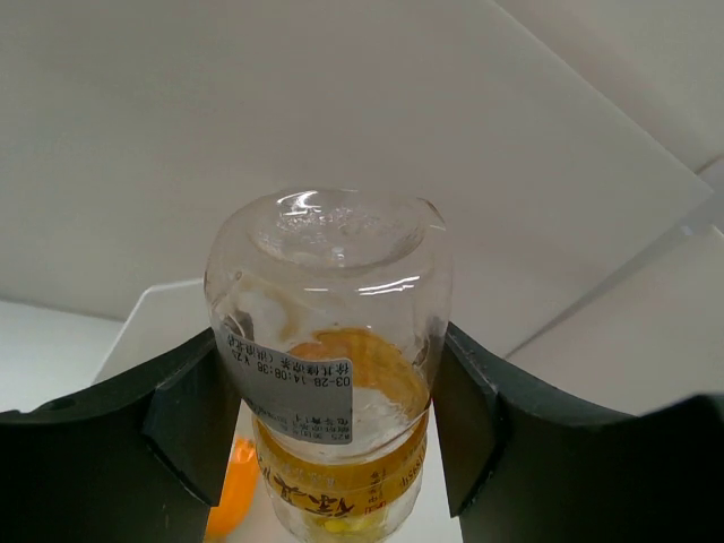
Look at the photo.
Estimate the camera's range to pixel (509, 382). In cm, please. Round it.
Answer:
9 cm
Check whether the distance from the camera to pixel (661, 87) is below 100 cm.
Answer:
yes
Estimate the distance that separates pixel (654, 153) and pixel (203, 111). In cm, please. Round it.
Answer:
52 cm
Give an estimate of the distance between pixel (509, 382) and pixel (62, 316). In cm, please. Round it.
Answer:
61 cm
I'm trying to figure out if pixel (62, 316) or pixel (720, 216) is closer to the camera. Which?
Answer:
pixel (62, 316)
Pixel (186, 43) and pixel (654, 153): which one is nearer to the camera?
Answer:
pixel (186, 43)
